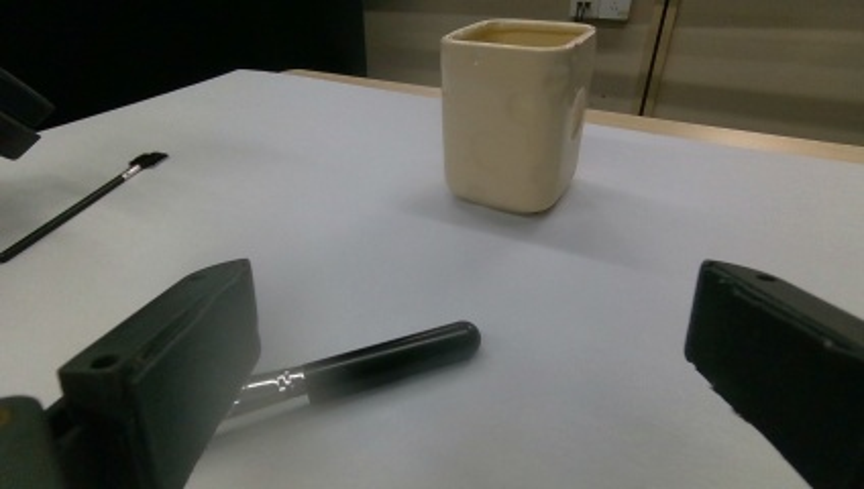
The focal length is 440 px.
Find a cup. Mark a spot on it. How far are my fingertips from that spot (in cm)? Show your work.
Where the fingertips would meet: pixel (466, 269), depth ≈ 11.2 cm
Cup: pixel (516, 64), depth ≈ 24.3 cm
Ahead = object depth − fingertip depth = 24.3 − 11.2 = 13.1 cm
Right of the fingertips ≈ 3.8 cm
Down from the fingertips ≈ -10.5 cm
Distance = √(ahead² + right² + down²) = √(13.1² + 3.8² + (-10.5)²) = 17.2 cm
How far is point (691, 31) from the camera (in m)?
1.251
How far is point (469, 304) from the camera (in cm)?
23.4
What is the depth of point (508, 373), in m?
0.197
